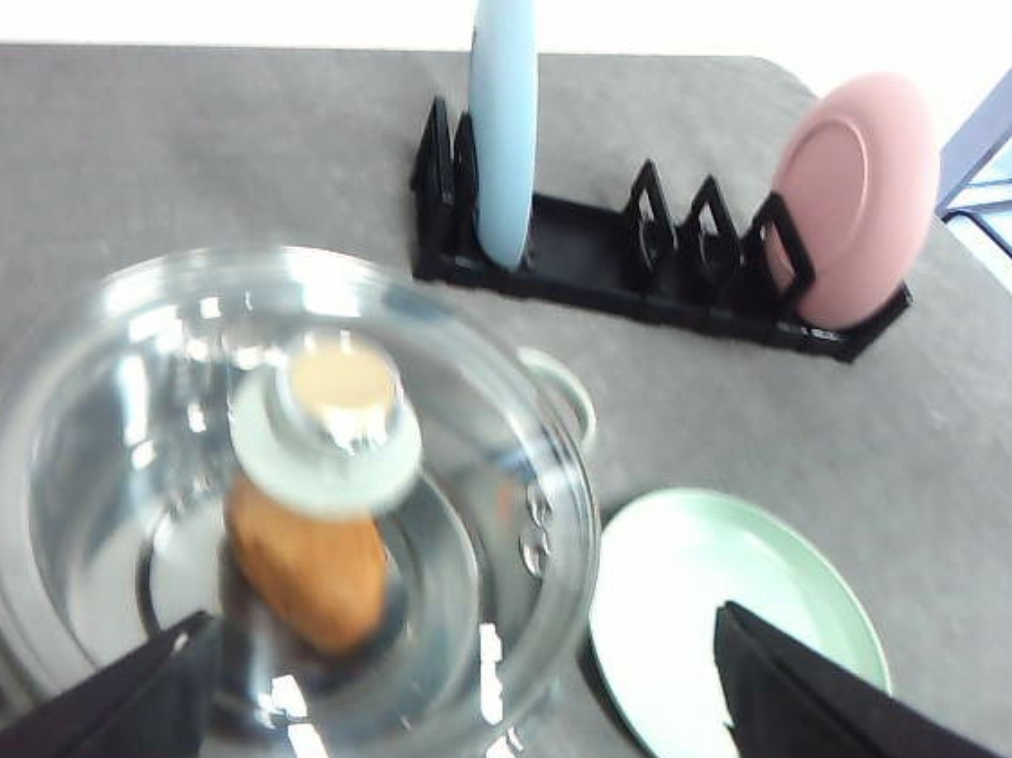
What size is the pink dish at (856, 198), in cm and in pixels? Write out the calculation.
Real size: about 17.5 cm
Edge pixels: (840, 86), (882, 307)
Size in the image = sqrt((882 - 840)^2 + (307 - 86)^2) = 225 px
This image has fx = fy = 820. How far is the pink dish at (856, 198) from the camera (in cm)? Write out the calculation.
Depth = focal length * real size / size in the image = 820 * 17.5 / 225 = 63.8 cm
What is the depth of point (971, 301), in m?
0.873
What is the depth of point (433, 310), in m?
0.407
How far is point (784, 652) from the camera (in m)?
0.109
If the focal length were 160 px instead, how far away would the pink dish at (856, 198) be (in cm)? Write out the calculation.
Depth = focal length * real size / size in the image = 160 * 17.5 / 225 = 12.4 cm
